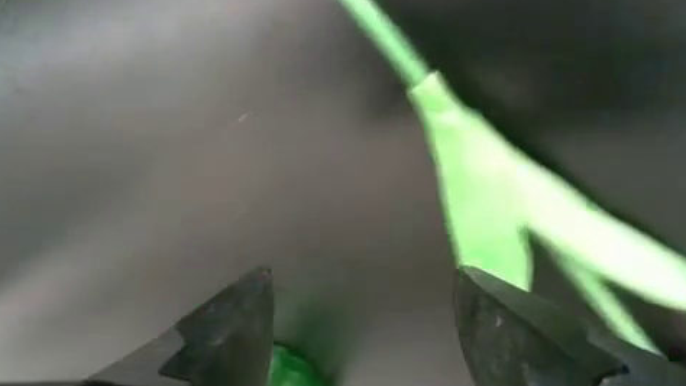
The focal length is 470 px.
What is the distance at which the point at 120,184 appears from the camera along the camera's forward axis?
0.590 ft

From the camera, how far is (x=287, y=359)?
20.4cm

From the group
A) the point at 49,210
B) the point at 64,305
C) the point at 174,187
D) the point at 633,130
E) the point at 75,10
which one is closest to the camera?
the point at 633,130

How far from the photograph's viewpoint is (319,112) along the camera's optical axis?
0.138 metres

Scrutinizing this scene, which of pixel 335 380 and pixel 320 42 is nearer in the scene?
pixel 320 42

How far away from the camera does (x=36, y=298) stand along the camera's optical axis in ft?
0.811

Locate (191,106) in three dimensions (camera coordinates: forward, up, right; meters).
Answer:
(0.150, 0.028, -0.049)

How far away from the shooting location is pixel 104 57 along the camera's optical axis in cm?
15.0

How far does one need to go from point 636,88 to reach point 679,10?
18 millimetres

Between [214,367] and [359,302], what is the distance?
0.391 feet

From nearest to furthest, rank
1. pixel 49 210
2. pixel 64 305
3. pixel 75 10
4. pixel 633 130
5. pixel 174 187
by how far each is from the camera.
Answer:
1. pixel 633 130
2. pixel 75 10
3. pixel 174 187
4. pixel 49 210
5. pixel 64 305

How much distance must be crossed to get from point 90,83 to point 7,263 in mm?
141

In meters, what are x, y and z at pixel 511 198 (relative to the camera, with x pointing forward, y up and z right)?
(0.130, -0.002, 0.046)

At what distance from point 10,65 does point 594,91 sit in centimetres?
18.7

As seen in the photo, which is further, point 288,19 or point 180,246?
point 180,246

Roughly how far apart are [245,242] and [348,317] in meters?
0.049

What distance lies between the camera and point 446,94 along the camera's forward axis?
0.399 ft

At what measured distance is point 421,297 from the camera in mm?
165

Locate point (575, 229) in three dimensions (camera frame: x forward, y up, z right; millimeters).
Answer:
(130, -10, 64)

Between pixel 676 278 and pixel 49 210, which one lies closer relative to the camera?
pixel 676 278

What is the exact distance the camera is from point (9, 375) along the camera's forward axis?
0.316 meters

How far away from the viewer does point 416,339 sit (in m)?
0.177
